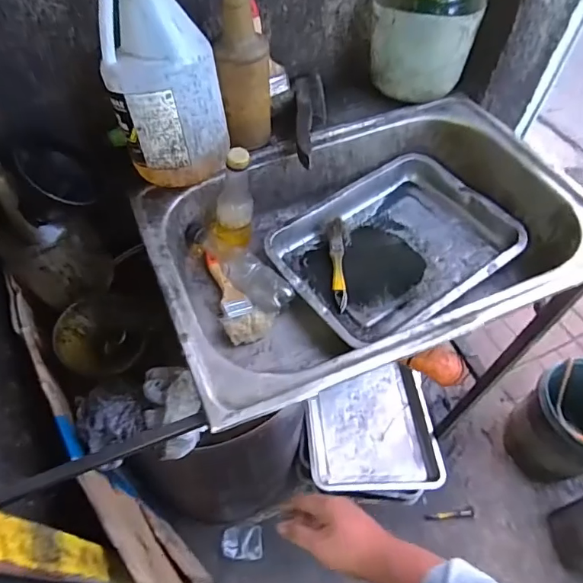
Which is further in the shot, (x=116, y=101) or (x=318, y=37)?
(x=318, y=37)

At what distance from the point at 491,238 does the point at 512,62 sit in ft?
0.96

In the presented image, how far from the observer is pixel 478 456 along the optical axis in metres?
1.59

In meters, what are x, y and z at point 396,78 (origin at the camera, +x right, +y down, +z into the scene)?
(0.174, -0.355, 0.782)

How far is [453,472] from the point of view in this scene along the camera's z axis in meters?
1.56

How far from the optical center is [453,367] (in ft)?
2.58

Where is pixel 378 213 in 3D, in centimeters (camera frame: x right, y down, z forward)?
(15.3, -13.9, 82.7)

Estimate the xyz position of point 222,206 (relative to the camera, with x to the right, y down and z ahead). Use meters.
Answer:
(-0.103, -0.126, 0.682)

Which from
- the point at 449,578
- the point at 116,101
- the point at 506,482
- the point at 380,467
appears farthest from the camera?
the point at 506,482

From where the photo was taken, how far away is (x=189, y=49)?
1.899ft

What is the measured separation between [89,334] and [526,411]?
1314 mm

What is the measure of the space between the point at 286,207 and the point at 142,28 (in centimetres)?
35.4

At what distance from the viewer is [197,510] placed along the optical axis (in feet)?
4.02

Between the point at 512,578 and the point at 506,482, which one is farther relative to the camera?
the point at 506,482

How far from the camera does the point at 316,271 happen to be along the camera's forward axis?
74.9 centimetres

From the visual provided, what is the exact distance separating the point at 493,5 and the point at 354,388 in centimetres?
99.3

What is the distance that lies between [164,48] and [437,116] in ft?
1.52

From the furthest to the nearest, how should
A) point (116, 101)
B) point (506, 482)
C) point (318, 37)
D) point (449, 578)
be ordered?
point (506, 482) > point (318, 37) > point (116, 101) > point (449, 578)

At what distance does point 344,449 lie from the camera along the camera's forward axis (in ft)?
4.17

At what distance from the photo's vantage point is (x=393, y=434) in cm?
132.7

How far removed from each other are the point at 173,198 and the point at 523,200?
1.787 ft

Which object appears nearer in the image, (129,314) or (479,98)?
(479,98)

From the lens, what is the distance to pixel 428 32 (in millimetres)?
701
